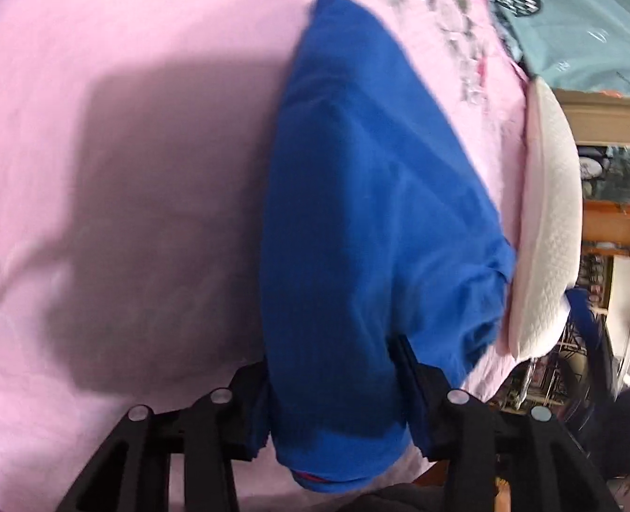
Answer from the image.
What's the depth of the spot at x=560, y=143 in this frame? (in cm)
44.1
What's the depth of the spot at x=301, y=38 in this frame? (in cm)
11.6
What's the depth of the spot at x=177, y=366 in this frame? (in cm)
9.3
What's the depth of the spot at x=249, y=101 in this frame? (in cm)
10.5
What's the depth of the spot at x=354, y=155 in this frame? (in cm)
8.7
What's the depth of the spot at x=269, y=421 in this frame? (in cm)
8.8
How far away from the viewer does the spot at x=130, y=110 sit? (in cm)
7.4
